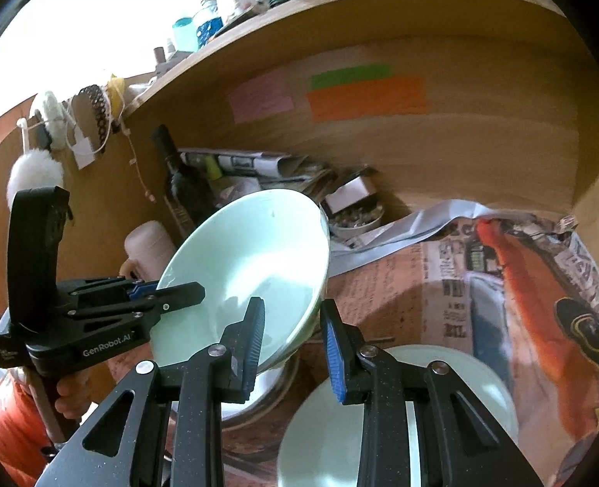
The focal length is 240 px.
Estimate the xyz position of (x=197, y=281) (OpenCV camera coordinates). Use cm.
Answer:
(-8.6, 3.2, 18.7)

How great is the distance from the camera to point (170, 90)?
0.826 ft

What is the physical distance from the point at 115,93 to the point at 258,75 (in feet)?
0.853

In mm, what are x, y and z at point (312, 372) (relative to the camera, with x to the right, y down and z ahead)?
(14, 130, 218)

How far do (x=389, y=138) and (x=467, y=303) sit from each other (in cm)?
27.4

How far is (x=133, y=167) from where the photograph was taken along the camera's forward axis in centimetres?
33.3

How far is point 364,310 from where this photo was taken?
0.273 metres

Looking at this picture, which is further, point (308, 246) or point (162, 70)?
point (162, 70)

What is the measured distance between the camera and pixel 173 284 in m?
0.177

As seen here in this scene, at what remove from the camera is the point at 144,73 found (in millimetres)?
293

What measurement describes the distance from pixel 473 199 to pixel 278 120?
0.382 metres

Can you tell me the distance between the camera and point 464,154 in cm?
29.6

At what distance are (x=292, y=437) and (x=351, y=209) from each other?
32.9 cm

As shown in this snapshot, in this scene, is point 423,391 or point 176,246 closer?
point 423,391

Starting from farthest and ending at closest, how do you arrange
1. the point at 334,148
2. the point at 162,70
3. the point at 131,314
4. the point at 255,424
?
the point at 334,148, the point at 162,70, the point at 255,424, the point at 131,314

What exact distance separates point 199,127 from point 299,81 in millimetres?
246

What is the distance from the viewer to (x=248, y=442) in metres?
0.158

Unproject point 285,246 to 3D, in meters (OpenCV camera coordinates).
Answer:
(-0.011, 0.002, 0.179)

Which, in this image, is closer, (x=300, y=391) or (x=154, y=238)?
(x=300, y=391)

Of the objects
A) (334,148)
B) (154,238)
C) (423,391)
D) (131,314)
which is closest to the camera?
(423,391)

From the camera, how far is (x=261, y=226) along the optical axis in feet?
0.608

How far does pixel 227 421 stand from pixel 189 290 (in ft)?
0.350

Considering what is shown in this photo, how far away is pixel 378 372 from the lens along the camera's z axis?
6.8 cm
